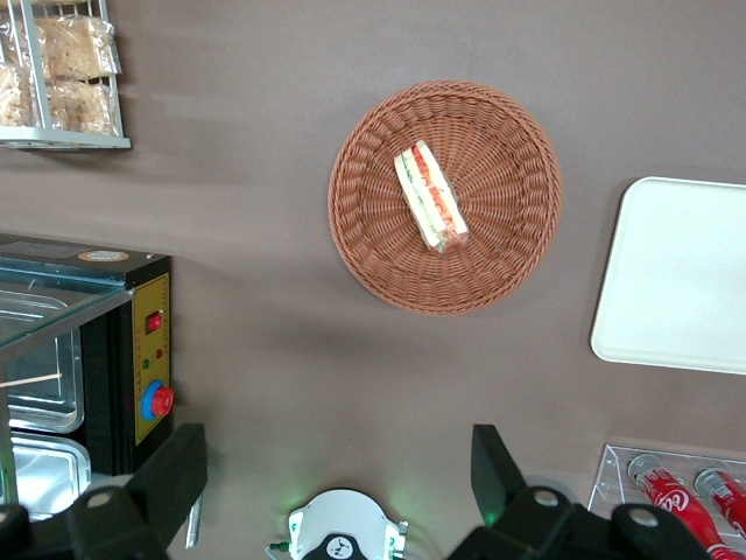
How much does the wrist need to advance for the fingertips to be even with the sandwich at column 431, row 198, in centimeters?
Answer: approx. 38.4 centimeters
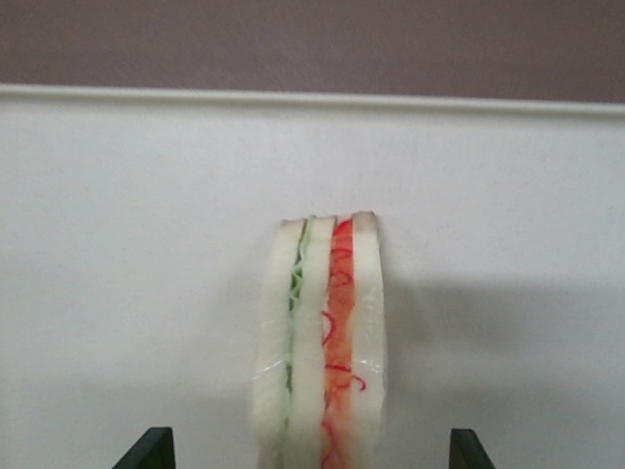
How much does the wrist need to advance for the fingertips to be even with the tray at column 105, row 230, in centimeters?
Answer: approx. 8.1 centimeters
